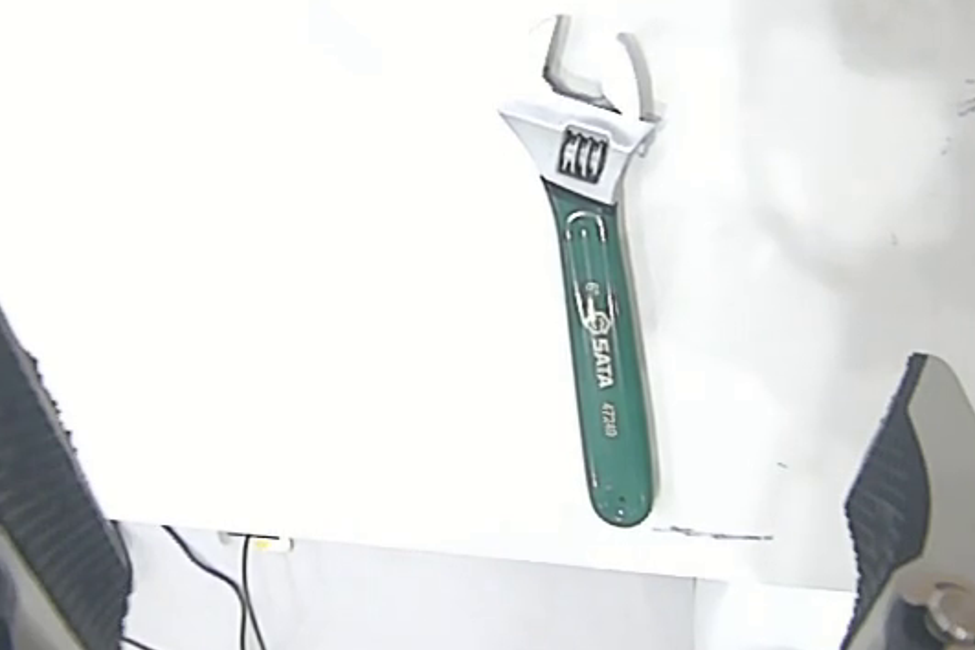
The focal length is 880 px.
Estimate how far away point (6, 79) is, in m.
0.296
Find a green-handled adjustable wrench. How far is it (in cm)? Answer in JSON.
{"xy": [584, 133], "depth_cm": 23.4}
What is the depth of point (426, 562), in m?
1.127
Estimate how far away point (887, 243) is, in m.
0.227
